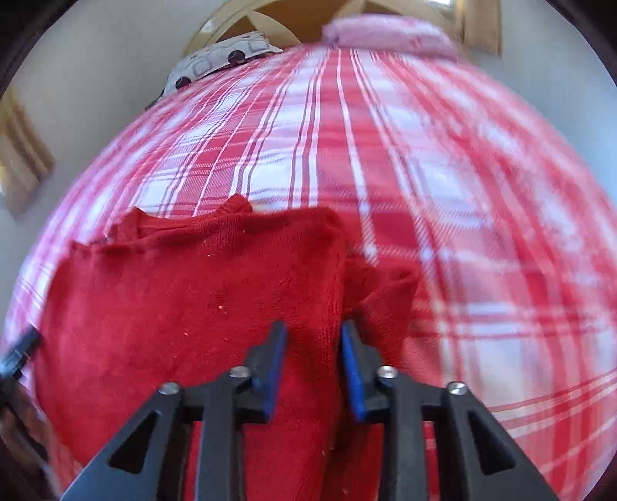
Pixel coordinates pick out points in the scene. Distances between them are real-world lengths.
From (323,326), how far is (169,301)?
0.11 m

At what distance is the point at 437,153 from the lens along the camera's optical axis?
0.21 meters

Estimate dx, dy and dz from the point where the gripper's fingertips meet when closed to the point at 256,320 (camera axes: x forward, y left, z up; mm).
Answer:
(2, 32, 5)

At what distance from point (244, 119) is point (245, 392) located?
15.03 inches

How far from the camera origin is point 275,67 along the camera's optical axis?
550 mm

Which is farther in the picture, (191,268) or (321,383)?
(191,268)

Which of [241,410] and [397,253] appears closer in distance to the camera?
[241,410]

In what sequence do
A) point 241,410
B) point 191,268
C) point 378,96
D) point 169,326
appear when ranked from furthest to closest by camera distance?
point 378,96 > point 191,268 > point 169,326 > point 241,410

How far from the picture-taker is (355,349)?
92mm

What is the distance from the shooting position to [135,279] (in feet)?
0.54

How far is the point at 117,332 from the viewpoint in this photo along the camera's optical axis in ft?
0.45

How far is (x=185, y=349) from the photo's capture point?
0.413ft

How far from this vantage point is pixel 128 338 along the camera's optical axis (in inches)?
5.20

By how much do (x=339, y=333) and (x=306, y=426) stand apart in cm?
4.9

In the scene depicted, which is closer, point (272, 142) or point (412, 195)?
point (412, 195)

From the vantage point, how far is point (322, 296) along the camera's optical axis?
127mm

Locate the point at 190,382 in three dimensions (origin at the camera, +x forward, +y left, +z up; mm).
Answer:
(115, 71, -69)

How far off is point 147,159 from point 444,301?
0.47 meters

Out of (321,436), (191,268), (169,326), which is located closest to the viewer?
(321,436)

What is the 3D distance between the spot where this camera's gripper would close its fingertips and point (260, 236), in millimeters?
74

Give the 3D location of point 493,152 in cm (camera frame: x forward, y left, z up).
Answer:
(20.8, -23.1, 14.3)

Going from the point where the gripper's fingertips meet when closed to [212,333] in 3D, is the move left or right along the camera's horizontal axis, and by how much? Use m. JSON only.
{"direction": "left", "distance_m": 0.060}

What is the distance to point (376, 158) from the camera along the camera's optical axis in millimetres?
210

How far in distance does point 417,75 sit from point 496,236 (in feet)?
1.69

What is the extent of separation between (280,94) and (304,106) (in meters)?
0.10

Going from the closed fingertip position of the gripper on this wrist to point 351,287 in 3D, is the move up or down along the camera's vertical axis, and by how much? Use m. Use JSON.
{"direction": "up", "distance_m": 0.023}

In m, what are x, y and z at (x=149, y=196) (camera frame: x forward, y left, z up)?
(0.243, 0.206, 0.087)
